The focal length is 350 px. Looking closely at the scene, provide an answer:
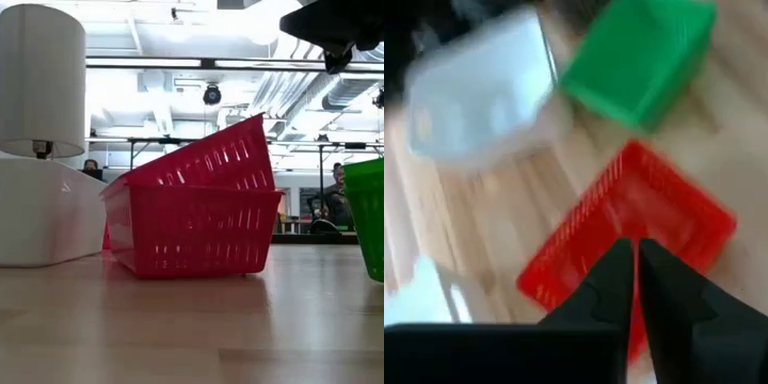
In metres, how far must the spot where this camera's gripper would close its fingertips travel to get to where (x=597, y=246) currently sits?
0.261

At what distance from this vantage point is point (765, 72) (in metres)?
0.370

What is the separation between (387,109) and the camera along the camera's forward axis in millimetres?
625

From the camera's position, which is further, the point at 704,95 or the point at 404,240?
the point at 404,240

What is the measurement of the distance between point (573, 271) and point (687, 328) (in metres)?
0.312

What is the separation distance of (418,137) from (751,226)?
0.392m

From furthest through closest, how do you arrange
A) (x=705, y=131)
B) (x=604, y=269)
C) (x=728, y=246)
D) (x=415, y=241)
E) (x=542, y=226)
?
1. (x=415, y=241)
2. (x=542, y=226)
3. (x=705, y=131)
4. (x=728, y=246)
5. (x=604, y=269)

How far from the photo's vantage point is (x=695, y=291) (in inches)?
2.64

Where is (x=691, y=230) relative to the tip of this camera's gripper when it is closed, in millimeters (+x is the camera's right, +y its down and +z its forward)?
(95, 19, 227)

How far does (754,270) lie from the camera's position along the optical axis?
1.000 ft

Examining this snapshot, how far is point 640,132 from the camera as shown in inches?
16.01

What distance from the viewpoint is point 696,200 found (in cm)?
31.5

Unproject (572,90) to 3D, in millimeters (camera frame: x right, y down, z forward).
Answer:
(-3, -110, 378)

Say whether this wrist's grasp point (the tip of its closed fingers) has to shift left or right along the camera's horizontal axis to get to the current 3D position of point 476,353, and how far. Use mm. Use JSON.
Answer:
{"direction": "left", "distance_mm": 30}

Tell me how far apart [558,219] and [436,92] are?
0.804 feet

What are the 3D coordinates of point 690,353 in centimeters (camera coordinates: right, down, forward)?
(2.0, 2.8, 5.8)

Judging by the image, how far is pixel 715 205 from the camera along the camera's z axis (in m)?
0.301

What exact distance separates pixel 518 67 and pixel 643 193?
27.4 centimetres

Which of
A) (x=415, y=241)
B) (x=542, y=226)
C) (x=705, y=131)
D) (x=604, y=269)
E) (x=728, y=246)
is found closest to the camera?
(x=604, y=269)

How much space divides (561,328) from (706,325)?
3.2 centimetres

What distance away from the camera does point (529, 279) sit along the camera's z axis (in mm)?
351

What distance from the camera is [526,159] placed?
463mm

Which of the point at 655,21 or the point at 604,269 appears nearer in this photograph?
the point at 604,269

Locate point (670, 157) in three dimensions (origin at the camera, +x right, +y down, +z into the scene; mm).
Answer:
(106, -39, 380)

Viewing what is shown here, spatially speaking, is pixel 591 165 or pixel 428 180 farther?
pixel 428 180

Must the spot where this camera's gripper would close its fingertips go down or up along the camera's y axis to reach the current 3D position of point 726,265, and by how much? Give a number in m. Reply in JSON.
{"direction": "down", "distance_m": 0.051}

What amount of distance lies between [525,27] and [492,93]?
0.109 meters
